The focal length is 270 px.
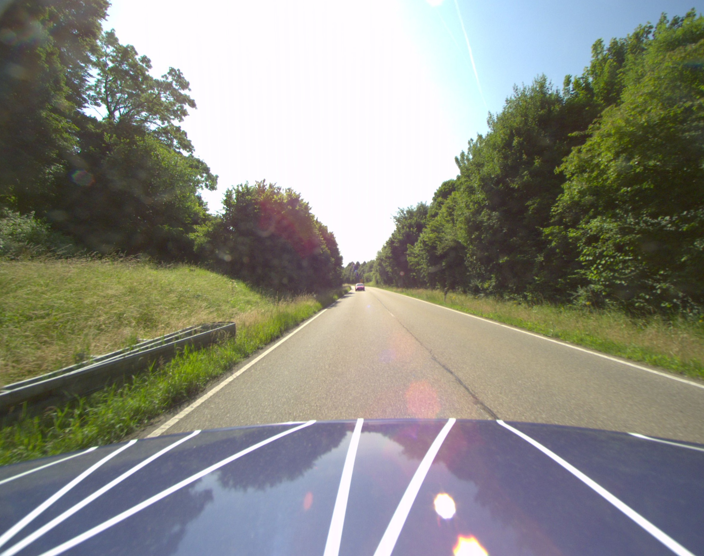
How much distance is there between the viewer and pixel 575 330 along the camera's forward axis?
23.5 feet

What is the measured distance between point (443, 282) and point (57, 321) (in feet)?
74.7

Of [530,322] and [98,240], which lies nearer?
[530,322]

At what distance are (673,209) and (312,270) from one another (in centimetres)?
2820

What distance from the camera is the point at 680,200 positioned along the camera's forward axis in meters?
5.73

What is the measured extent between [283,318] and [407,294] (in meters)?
21.4

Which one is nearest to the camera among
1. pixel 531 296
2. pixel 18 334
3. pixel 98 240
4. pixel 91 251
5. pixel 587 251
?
pixel 18 334

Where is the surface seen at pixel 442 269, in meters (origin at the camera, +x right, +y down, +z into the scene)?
(7.98, -0.72, 23.54)

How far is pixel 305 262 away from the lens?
29362 mm

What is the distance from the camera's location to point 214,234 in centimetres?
2293

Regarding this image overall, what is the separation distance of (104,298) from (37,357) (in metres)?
3.41

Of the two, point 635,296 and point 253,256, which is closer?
point 635,296

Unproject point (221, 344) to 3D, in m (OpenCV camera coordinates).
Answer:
(-2.50, 1.28, 5.29)

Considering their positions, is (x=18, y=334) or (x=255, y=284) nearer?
(x=18, y=334)

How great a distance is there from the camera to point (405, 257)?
3758cm

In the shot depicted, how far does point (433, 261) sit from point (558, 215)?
48.5ft

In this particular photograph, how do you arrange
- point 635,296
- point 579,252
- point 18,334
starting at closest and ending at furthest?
point 18,334, point 635,296, point 579,252

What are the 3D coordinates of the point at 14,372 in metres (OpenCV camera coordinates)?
(-5.16, 1.46, 4.29)

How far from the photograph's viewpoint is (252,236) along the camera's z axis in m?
22.9

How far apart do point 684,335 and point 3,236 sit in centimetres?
2336

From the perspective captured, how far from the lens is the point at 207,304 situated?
35.7 feet

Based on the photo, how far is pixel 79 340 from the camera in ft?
18.8

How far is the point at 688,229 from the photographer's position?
5416 mm
